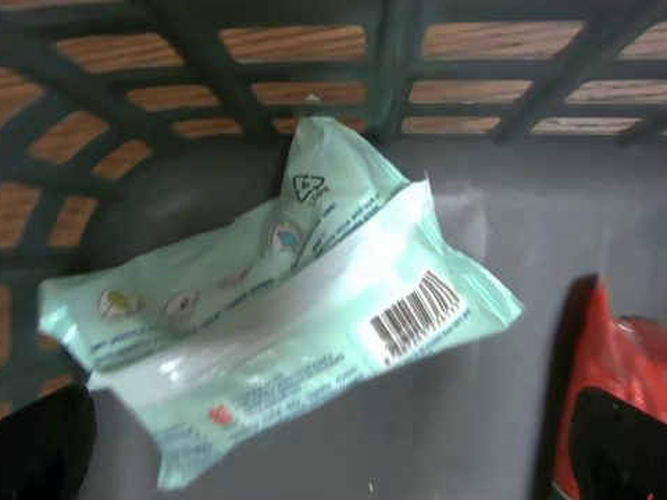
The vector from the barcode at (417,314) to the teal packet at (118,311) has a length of 8cm.
